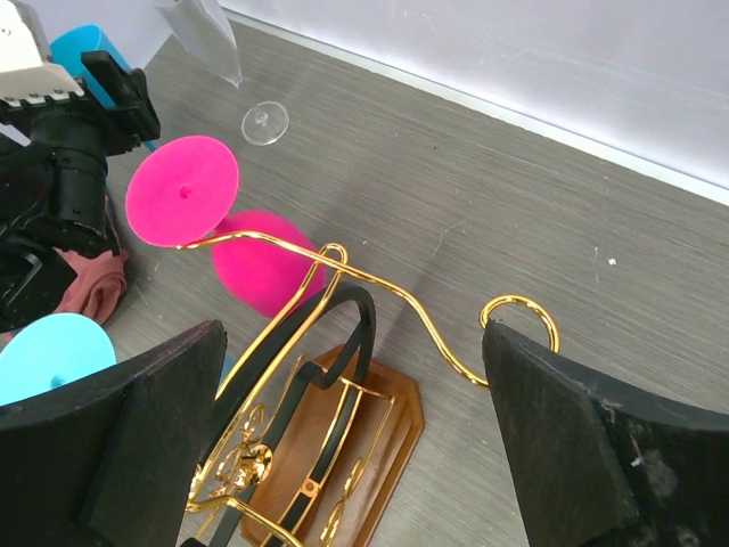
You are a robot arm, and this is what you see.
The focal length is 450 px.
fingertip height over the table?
I'd estimate 32.9 cm.
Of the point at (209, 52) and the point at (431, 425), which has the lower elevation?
It's the point at (431, 425).
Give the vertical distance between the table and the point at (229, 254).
Its height is 18.9 cm.
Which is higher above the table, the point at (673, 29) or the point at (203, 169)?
It's the point at (203, 169).
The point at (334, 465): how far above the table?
Its height is 2.0 cm.
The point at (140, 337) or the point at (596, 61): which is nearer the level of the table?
The point at (140, 337) is lower.
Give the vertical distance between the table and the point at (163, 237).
It's 26.2 cm up.
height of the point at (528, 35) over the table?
Its height is 9.8 cm.
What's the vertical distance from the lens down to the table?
The camera is at 47.3 cm.
